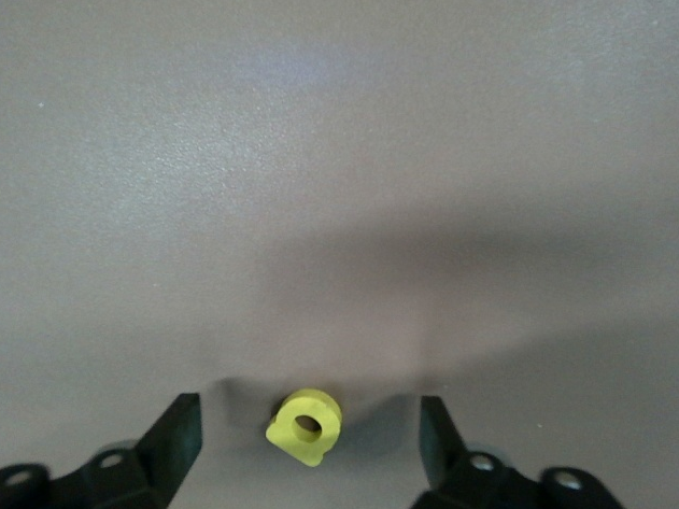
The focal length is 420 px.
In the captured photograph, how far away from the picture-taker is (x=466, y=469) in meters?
0.10

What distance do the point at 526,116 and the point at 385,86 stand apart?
5.0 centimetres

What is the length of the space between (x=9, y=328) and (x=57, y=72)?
101 mm

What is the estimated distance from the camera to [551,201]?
14.5 cm

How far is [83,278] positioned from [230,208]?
2.56 inches

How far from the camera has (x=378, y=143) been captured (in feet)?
0.48

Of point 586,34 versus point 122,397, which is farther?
point 122,397

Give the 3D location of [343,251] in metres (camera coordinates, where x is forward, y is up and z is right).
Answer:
(0.152, 0.001, 0.002)

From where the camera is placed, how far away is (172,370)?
0.16m

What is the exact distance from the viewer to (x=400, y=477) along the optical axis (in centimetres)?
16.3

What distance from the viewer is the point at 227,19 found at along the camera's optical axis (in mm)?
144

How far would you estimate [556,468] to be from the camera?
0.10 metres

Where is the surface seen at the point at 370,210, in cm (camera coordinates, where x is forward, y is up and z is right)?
(15.0, 1.6, 1.1)

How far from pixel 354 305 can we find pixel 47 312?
121 mm

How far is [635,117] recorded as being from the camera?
140 millimetres

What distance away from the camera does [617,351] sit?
151mm

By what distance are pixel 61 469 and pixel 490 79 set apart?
227 mm

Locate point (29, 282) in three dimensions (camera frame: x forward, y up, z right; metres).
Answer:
(0.162, -0.011, -0.121)

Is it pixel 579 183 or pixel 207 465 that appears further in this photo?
pixel 207 465

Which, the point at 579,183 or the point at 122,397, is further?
the point at 122,397

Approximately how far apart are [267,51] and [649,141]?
0.14 metres
